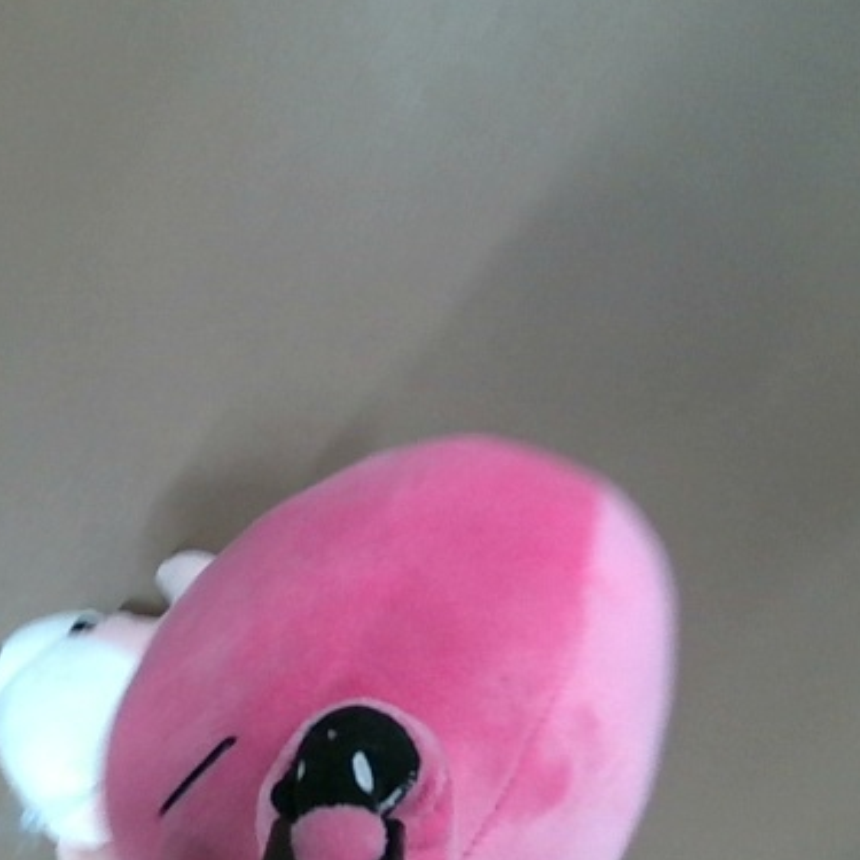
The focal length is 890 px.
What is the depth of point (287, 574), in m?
0.193
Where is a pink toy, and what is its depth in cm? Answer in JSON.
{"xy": [464, 590], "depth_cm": 17.6}
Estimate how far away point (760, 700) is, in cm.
56.4
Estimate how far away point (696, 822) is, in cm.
58.9
